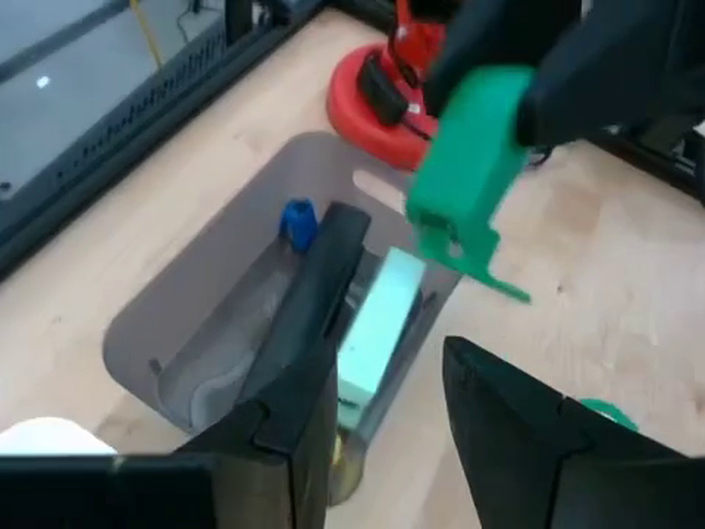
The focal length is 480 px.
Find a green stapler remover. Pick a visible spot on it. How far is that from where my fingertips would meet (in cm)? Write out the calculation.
Where the fingertips would meet: pixel (388, 352), depth ~ 11.0 cm
Green stapler remover: pixel (467, 162), depth ~ 9.3 cm
Ahead = object depth - fingertip depth = 9.3 - 11.0 = -1.7 cm
Right of the fingertips ~ 1.4 cm
Down from the fingertips ~ -4.0 cm
Total distance = sqrt(ahead**2 + right**2 + down**2) = sqrt((-1.7)**2 + 1.4**2 + (-4.0)**2) = 4.6 cm
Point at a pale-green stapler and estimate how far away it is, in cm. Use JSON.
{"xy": [372, 326], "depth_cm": 27.7}
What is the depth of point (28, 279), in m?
0.307
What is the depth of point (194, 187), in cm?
36.6
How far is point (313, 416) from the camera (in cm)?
7.1
